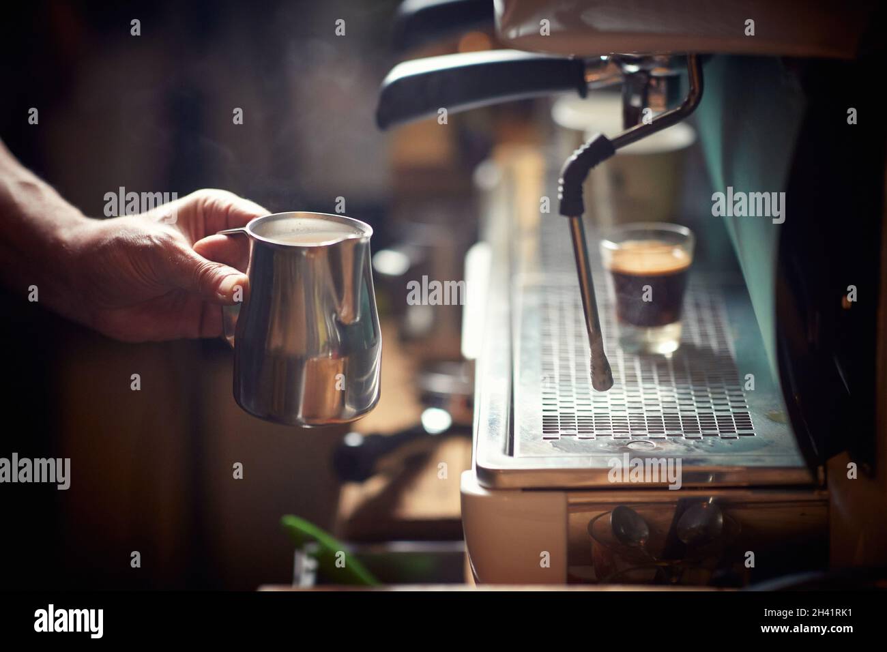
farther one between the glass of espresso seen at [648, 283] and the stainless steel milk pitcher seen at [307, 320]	glass of espresso
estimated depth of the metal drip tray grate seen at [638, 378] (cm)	83.8
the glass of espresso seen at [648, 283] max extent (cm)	9.3
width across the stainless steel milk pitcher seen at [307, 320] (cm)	8.9
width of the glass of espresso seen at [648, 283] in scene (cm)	5.6
